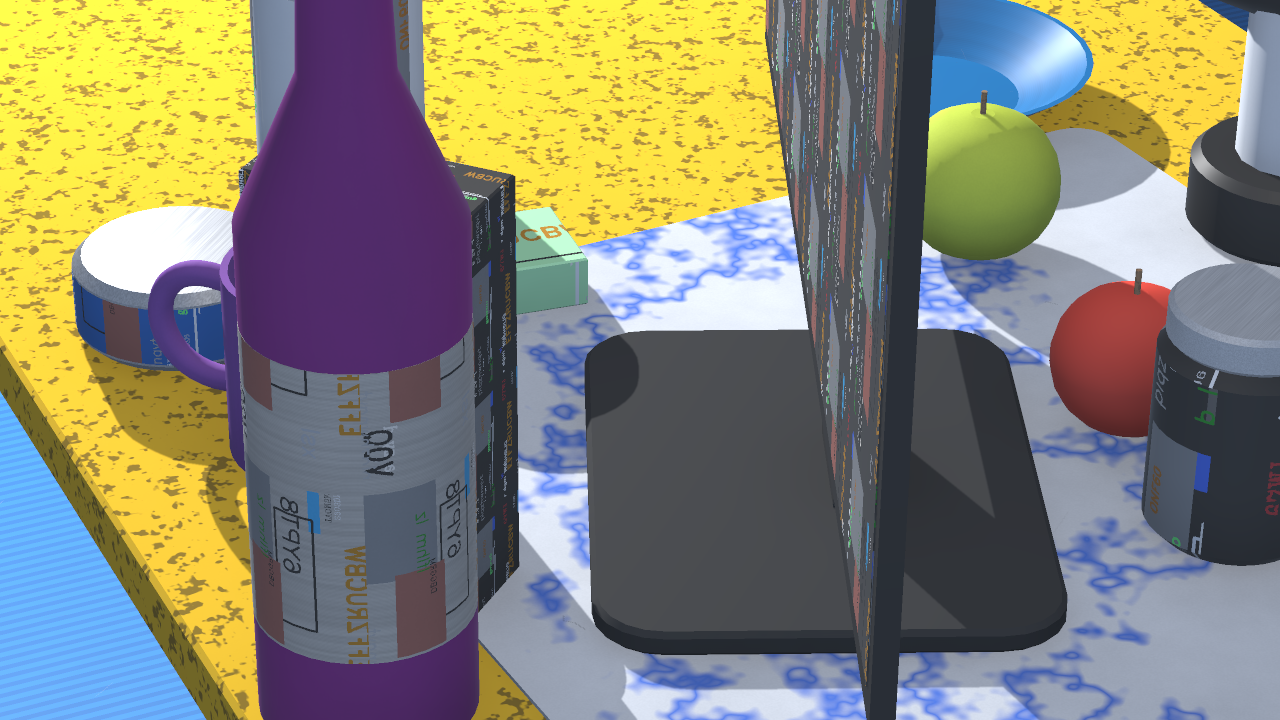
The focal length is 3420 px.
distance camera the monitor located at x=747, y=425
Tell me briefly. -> Roughly 1.32 m from the viewpoint.
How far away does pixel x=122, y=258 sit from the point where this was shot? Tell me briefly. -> Somewhere near 1.38 m.
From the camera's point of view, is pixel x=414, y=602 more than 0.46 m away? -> Yes
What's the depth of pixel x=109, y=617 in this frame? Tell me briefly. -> 2.63 m or so.
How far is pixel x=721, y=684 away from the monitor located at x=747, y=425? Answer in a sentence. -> It comes to 0.16 m.
